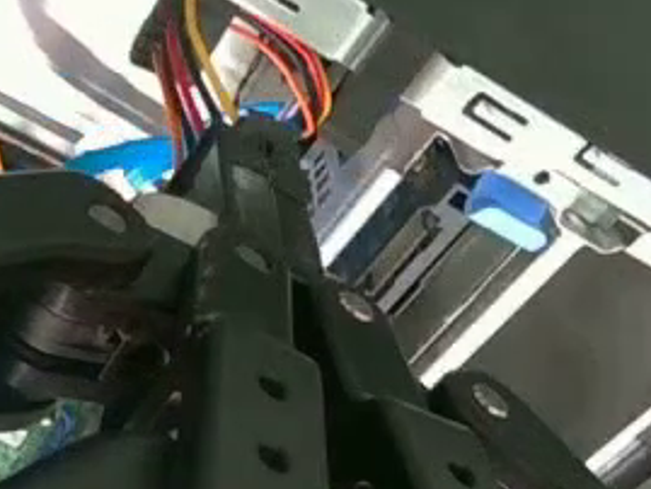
**Question:** i need the depth for the surface at [473, 95]
Use cm.
**Answer:** 17.7 cm.

**Question:** Determine whether the surface at [550, 81] or the surface at [39, 117] is closer to the camera.
**Answer:** The surface at [550, 81].

**Question:** How much distance separates the camera from the surface at [538, 371]? Use cm.
**Answer:** 29.8 cm.

